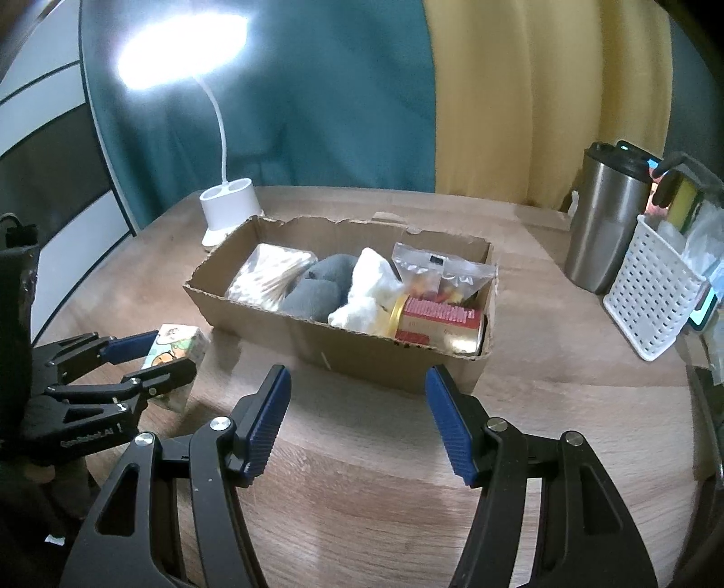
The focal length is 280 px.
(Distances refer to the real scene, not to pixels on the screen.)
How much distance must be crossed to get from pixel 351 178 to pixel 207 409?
0.446 meters

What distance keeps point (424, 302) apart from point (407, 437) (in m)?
0.096

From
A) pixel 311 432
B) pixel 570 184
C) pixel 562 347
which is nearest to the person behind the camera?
pixel 311 432

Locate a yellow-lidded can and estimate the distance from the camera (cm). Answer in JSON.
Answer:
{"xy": [435, 321], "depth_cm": 17.4}

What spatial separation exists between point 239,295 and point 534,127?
45.8 centimetres

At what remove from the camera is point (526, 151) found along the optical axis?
33.4cm

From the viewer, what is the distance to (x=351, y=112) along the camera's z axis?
388 millimetres

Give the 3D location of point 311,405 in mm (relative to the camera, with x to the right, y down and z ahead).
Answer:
(-36, 84, 201)

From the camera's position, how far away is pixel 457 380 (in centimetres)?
16.3

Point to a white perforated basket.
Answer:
(652, 294)

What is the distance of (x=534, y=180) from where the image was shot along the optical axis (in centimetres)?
37.2

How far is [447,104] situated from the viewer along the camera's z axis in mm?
330

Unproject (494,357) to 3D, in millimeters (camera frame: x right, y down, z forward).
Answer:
(115, 52, 214)

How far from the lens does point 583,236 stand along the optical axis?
0.754 ft

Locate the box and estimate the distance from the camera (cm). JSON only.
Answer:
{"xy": [362, 353], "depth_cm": 17.6}

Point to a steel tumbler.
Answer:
(607, 222)

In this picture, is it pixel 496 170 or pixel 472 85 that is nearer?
pixel 472 85

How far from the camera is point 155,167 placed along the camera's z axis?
0.510m

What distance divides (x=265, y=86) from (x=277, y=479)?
0.559 metres

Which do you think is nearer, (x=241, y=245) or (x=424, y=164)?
(x=241, y=245)

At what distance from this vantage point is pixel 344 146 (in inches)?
17.42
